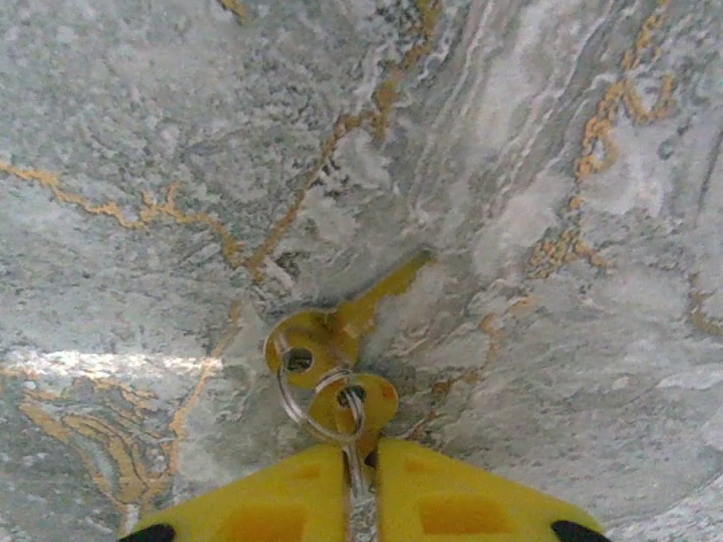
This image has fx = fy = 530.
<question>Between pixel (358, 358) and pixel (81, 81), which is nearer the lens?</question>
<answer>pixel (81, 81)</answer>
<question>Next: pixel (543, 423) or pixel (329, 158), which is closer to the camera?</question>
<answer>pixel (329, 158)</answer>
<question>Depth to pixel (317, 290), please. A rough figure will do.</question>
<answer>3 inches</answer>
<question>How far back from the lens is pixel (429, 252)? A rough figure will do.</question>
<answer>3 inches</answer>
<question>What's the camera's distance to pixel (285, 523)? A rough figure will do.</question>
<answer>3 inches</answer>
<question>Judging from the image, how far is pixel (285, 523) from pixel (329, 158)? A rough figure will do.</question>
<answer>2 inches</answer>
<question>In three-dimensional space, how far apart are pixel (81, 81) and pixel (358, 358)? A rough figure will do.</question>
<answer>2 inches</answer>
